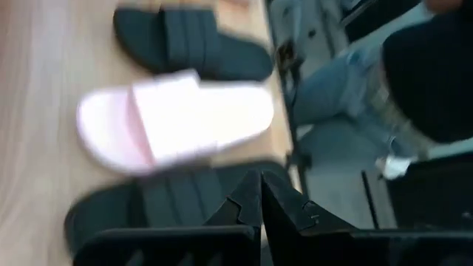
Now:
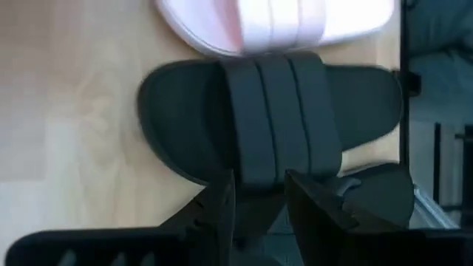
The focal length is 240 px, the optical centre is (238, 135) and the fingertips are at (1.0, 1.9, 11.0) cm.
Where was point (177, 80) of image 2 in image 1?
[100, 201]
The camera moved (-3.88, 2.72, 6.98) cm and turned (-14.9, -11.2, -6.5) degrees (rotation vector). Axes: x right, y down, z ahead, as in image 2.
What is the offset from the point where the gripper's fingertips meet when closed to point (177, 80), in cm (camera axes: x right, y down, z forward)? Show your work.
Match in image 1: (100, 201)
Lens distortion: small
Corrected for the turn = (100, 201) rotated by (14.9, 11.2, 6.5) degrees = (157, 123)
Disparity in y = 123 - 80 = 43 px
Pixels from centre = 123 - 135 = -12 px
Depth = (focal length * move down - pixels from centre * move ahead) / disparity = (240 * 2.72 - (-12) * 6.98) / 43 = (652.8 - (-83.76)) / 43 = 736.56 / 43 = 17.1 cm
Right of the camera = (x - centre x) * depth / focal length = (177 - 238) * 17.1 / 240 = -4.3 cm
Down from the camera = (y - centre y) * depth / focal length = (80 - 135) * 17.1 / 240 = -3.9 cm
Offset = (right, down, depth) - fingertips = (-4.3, -3.9, 17.1) - (1.0, 1.9, 11.0) = (-5.3, -5.8, 6.1) cm
Is that point where the fingertips would close? no
